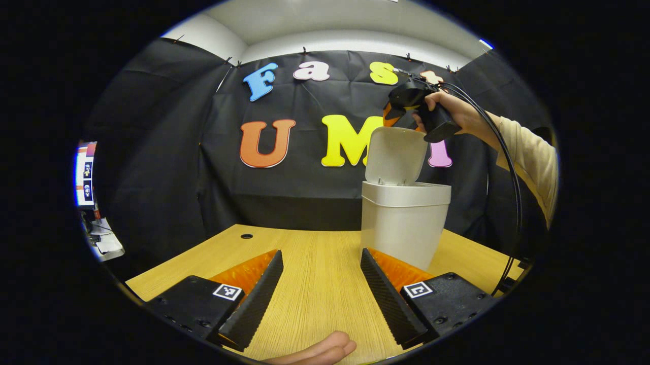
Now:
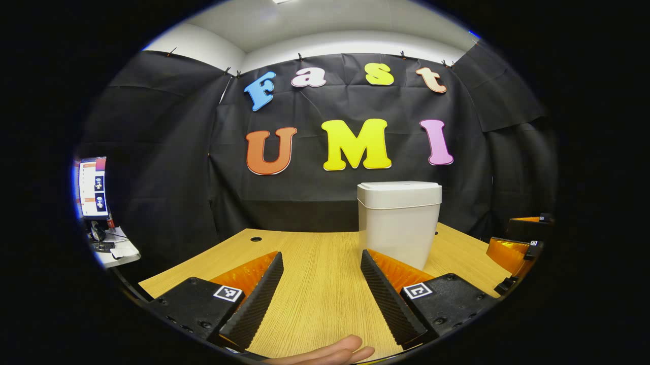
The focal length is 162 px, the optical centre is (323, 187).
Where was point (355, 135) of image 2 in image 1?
[356, 131]
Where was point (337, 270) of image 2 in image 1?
[337, 271]
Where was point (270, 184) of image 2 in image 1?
[263, 178]
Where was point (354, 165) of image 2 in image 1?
[353, 162]
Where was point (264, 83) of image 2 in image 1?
[264, 74]
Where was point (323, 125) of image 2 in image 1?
[323, 120]
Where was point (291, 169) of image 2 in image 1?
[286, 163]
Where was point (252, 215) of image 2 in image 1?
[242, 210]
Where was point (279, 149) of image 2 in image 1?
[275, 142]
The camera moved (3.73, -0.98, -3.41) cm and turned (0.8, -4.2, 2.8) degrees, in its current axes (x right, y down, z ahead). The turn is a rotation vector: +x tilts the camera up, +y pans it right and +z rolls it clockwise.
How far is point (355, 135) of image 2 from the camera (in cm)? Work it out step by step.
Match in image 1: (356, 131)
Lens distortion: too large to triangulate
Depth ~ 76.0 cm
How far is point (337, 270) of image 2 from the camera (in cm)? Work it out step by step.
Match in image 1: (337, 271)
Lens distortion: too large to triangulate
Depth ~ 40.0 cm
